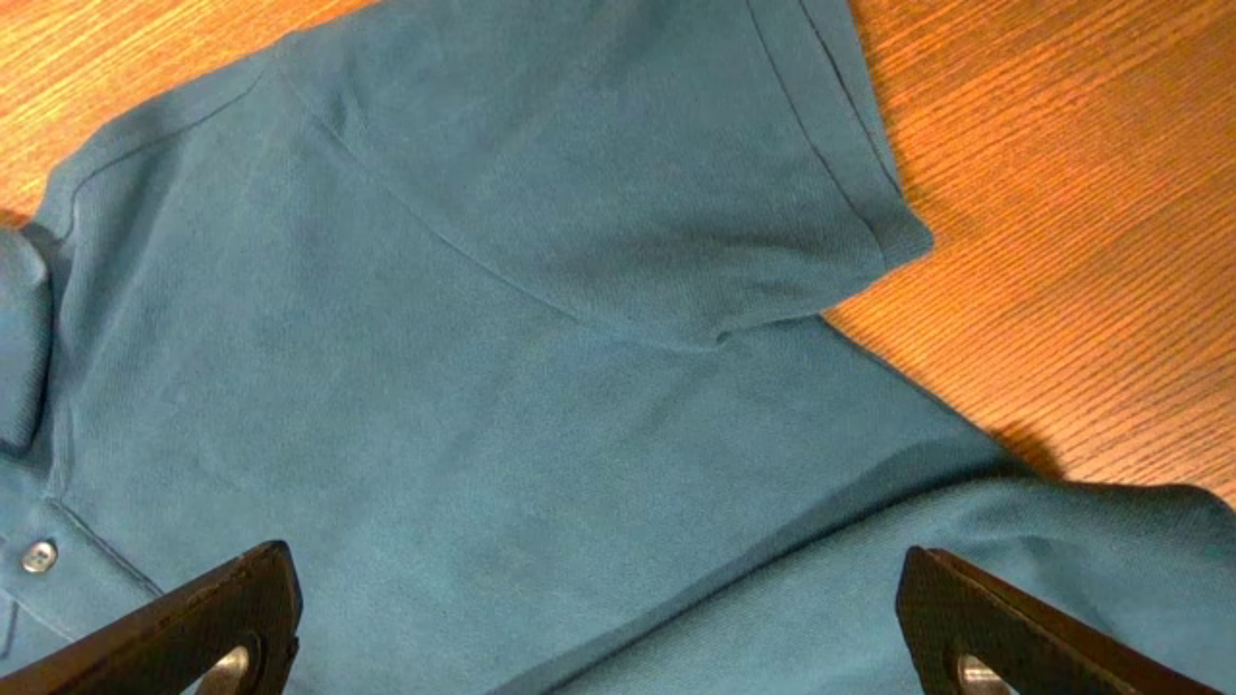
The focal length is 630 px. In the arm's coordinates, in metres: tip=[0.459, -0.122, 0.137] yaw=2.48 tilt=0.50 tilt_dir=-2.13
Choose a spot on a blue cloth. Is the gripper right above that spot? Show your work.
Blue cloth: pixel (421, 338)
Where the gripper would land: (634, 463)
Offset right in the picture ≈ -0.084 m
Offset up in the picture ≈ 0.047 m
Picture right, in the arm's axes = (cos(yaw), sin(yaw)) = (cos(2.48), sin(2.48)) = (-0.789, 0.614)
Picture up, in the arm's axes = (-sin(yaw), cos(yaw)) = (-0.614, -0.789)
Move = offset right * picture right + offset up * picture up = -0.084 * (-0.789, 0.614) + 0.047 * (-0.614, -0.789) = (0.037, -0.089) m
Target = tip + move = (0.459, -0.122) + (0.037, -0.089) = (0.496, -0.211) m
Distance to move = sqrt(0.037^2 + (-0.089)^2) = 0.096 m
Lined up (within 0.02 m)? 0.096 >= 0.02, so no
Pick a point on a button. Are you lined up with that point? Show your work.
Button: pixel (41, 553)
Where the gripper would land: (634, 463)
Offset right in the picture ≈ -0.245 m
Offset up in the picture ≈ -0.042 m
Picture right, in the arm's axes = (cos(yaw), sin(yaw)) = (cos(2.48), sin(2.48)) = (-0.789, 0.614)
Picture up, in the arm's axes = (-sin(yaw), cos(yaw)) = (-0.614, -0.789)
Move = offset right * picture right + offset up * picture up = -0.245 * (-0.789, 0.614) + (-0.042) * (-0.614, -0.789) = (0.219, -0.117) m
Target = tip + move = (0.459, -0.122) + (0.219, -0.117) = (0.678, -0.239) m
Distance to move = sqrt(0.219^2 + (-0.117)^2) = 0.248 m
Lined up (within 0.02 m)? 0.248 >= 0.02, so no
